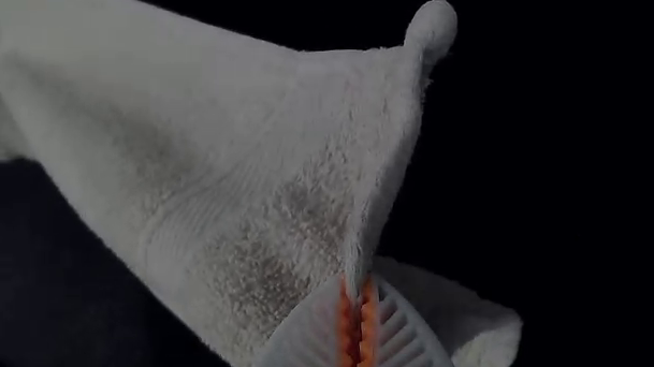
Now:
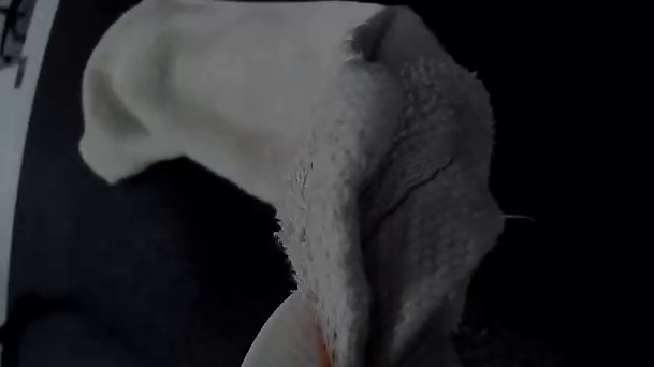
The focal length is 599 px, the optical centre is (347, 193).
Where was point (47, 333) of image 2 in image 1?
out of view
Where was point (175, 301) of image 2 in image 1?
out of view
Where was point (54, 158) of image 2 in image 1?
out of view
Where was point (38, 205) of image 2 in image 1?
out of view
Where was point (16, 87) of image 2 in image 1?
out of view
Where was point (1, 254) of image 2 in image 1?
out of view
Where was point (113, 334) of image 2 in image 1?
out of view
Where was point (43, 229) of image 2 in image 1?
out of view
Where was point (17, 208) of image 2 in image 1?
out of view
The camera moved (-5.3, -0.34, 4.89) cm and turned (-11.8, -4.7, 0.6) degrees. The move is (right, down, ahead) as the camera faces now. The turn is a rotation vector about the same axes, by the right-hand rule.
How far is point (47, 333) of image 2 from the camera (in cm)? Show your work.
Match in image 1: out of view, so can't triangulate
Estimated depth: about 49.8 cm
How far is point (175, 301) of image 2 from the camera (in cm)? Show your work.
Match in image 1: out of view, so can't triangulate
Estimated depth: about 34.8 cm
